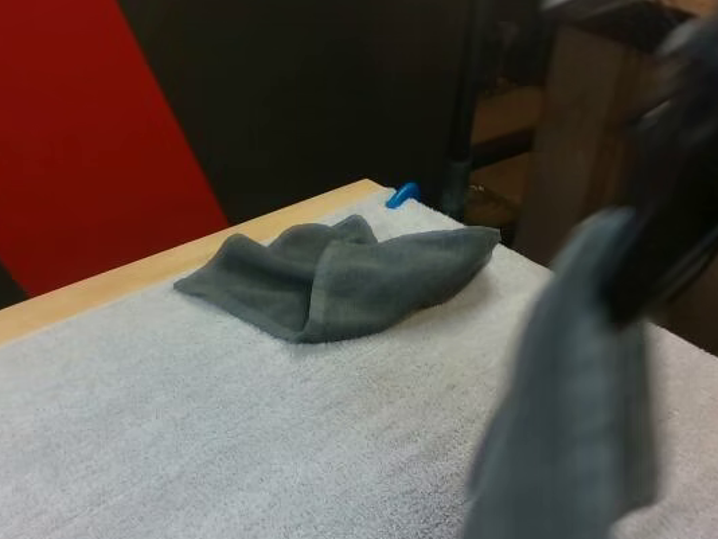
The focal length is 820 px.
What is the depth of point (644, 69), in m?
1.380
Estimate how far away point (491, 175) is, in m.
2.038
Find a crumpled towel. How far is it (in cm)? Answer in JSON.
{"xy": [331, 276], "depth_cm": 67.9}
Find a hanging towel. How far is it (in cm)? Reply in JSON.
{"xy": [565, 436], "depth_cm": 29.9}
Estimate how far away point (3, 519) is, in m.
0.503
